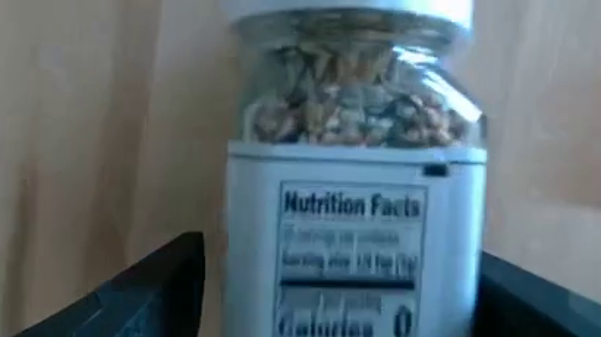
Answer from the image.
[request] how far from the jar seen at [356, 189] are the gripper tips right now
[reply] 4.0 centimeters
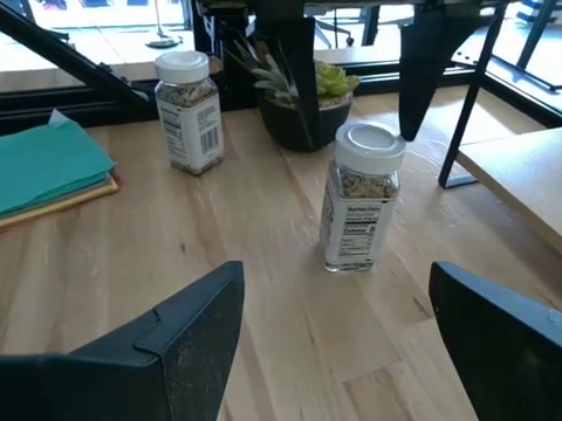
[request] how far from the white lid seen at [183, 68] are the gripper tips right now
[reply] 26.3 centimeters
